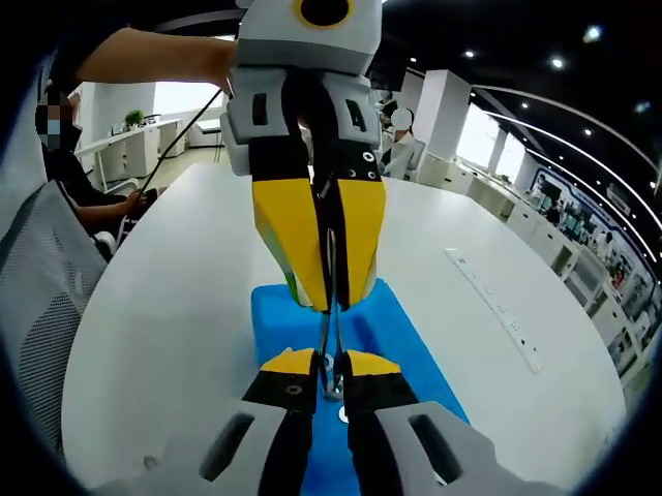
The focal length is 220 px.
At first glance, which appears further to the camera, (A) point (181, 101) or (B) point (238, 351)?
(A) point (181, 101)

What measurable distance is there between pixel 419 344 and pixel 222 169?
23.88 inches

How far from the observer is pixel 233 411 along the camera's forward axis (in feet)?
0.153

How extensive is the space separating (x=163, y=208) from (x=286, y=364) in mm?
405

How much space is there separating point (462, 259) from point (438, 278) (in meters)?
0.117

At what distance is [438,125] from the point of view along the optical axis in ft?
10.594

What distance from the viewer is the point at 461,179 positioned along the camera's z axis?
268.6 cm

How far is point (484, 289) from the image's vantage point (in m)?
0.314

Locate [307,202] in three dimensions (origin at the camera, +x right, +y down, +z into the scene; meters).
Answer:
(-0.009, -0.018, 0.076)

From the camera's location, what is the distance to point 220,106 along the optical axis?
312.8cm

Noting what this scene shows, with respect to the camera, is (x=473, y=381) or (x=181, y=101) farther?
(x=181, y=101)

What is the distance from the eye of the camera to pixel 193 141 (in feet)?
10.975

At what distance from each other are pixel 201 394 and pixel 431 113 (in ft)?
14.948

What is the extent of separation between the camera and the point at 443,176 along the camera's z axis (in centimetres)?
341.5

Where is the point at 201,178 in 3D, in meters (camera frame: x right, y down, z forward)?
(-0.331, -0.187, 0.455)

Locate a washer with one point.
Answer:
[342,415]

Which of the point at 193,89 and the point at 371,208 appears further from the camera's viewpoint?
the point at 193,89

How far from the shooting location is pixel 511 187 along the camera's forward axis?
365.3cm
